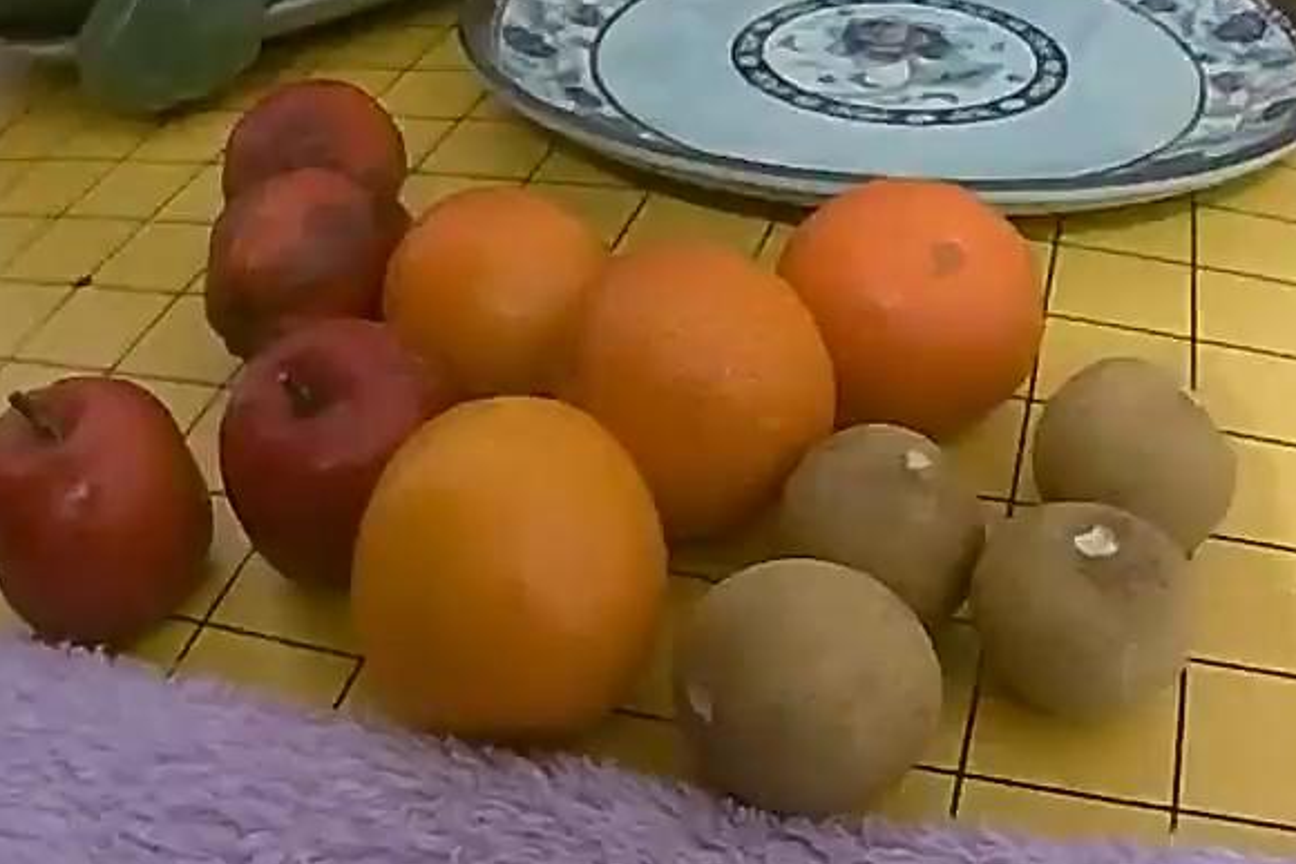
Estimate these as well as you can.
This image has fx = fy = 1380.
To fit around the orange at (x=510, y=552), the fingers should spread thirty-three millimetres.
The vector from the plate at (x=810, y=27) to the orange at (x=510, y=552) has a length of one hundred eighty-seven millimetres.
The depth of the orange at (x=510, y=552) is one hundred thirty-three millimetres.
